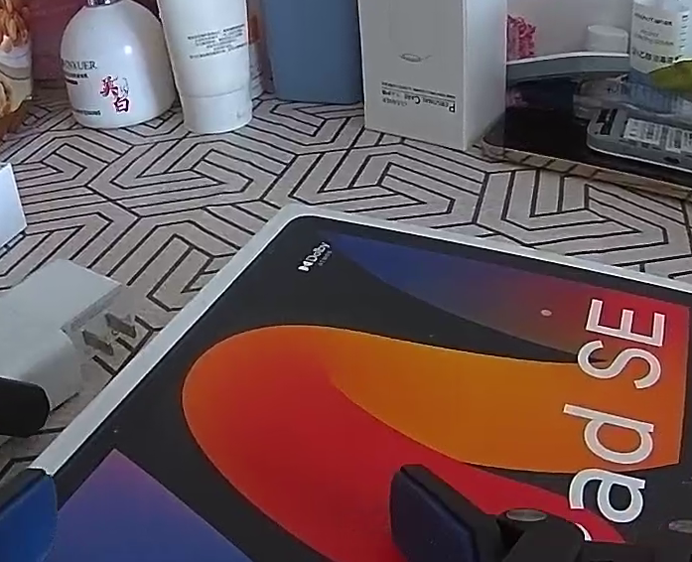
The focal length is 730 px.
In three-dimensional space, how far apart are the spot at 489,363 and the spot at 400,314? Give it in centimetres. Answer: 3.5 centimetres
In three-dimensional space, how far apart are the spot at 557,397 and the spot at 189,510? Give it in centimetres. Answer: 10.3 centimetres
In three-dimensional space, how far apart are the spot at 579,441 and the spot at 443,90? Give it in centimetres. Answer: 27.7 centimetres
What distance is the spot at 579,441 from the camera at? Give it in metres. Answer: 0.185 metres
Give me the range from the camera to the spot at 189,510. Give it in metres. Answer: 0.169 metres
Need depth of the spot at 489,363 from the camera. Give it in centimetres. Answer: 21.1 centimetres
